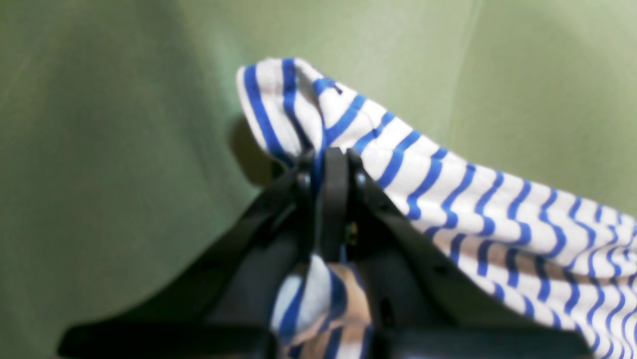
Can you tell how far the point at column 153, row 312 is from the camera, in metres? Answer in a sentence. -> The point at column 153, row 312 is at a depth of 0.050 metres.
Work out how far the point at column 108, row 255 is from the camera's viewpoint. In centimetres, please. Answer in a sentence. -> The camera is separated from the point at column 108, row 255 by 13.7 centimetres.
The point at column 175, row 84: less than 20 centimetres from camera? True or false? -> True.
